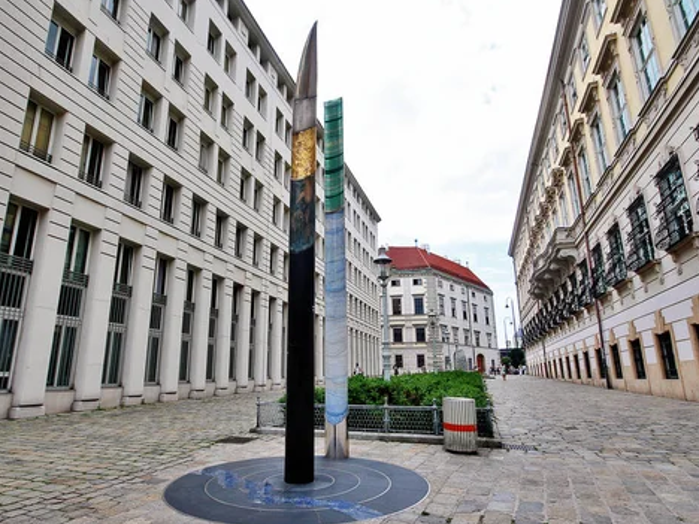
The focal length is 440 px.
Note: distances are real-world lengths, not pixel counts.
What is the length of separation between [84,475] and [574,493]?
584 centimetres

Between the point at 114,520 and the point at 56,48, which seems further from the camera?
the point at 56,48

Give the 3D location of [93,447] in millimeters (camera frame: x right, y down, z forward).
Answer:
(-4439, 3201, 7407)

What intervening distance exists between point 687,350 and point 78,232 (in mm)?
18859

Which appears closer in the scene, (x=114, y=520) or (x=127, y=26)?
(x=114, y=520)

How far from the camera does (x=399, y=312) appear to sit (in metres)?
67.7

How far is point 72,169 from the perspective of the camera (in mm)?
13231

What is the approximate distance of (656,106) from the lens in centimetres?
1436

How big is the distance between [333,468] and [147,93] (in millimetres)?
16919

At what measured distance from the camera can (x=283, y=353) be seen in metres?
27.3

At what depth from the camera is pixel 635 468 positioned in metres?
5.89

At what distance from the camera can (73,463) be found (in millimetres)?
6168

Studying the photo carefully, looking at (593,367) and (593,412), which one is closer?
(593,412)

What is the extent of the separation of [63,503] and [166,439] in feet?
13.2

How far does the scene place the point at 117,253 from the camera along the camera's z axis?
597 inches

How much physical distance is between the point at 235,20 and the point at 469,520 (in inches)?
1083

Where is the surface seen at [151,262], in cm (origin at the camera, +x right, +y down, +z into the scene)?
(-743, 0, 1622)

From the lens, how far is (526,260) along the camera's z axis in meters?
46.0

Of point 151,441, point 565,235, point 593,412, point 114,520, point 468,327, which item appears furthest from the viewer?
point 468,327

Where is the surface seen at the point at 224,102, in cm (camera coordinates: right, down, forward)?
(-664, -843, 2325)

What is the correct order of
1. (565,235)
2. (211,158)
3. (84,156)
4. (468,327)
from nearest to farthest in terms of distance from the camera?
(84,156) < (211,158) < (565,235) < (468,327)

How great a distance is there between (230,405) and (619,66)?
19053mm

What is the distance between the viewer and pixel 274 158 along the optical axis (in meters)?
28.2
